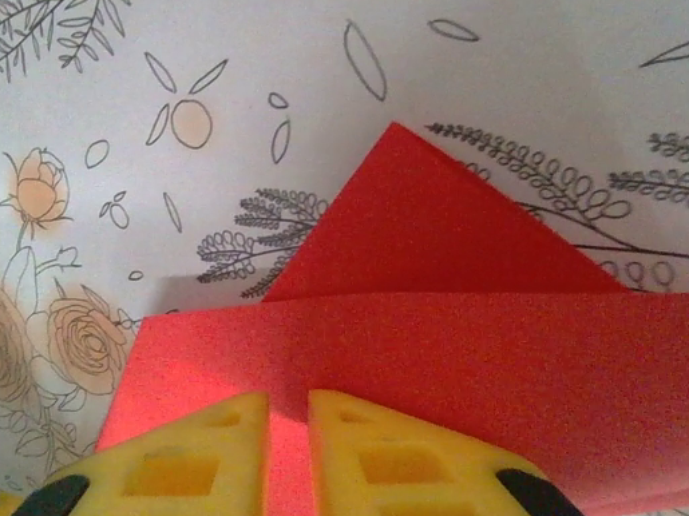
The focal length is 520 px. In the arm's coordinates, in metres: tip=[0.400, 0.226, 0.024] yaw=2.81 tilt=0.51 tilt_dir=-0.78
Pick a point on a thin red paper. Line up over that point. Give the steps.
Thin red paper: pixel (590, 392)
Going straight down, the gripper lands at: (293, 412)
Offset right in the image ≈ 0.045 m
Offset up in the image ≈ 0.016 m
Image right, in the arm's axes = (cos(yaw), sin(yaw)) = (cos(2.81), sin(2.81)) = (-0.946, 0.326)
Image up, in the arm's axes = (-sin(yaw), cos(yaw)) = (-0.326, -0.946)
Move = offset right × image right + offset up × image up = 0.045 × (-0.946, 0.326) + 0.016 × (-0.326, -0.946) = (-0.048, 0.000) m
Target = tip + move = (0.400, 0.226) + (-0.048, 0.000) = (0.352, 0.226) m
Distance to move = √((-0.048)² + 0.000²) = 0.048 m
Lined up already (within 0.02 m)? 0.048 ≥ 0.02, so no
